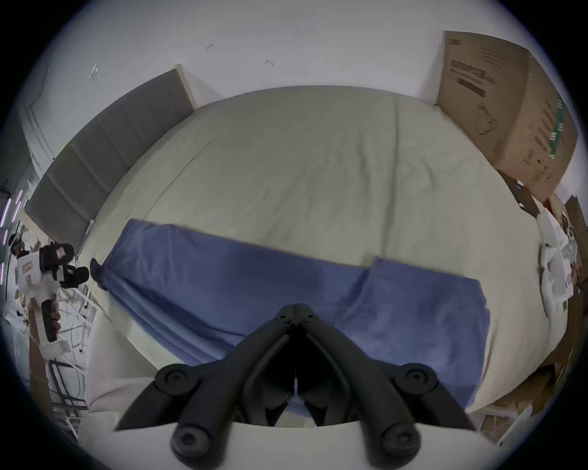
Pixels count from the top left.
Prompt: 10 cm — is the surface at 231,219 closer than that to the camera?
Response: No

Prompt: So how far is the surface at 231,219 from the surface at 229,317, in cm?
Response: I get 14.8 cm.

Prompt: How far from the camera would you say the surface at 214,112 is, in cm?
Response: Close to 64.1 cm.

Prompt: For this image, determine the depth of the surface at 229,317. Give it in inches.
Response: Roughly 7.2 in.

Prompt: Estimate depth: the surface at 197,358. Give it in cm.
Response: The camera is 15.3 cm from the surface at 197,358.

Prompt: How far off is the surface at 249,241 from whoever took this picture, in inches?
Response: Its depth is about 9.3 in.

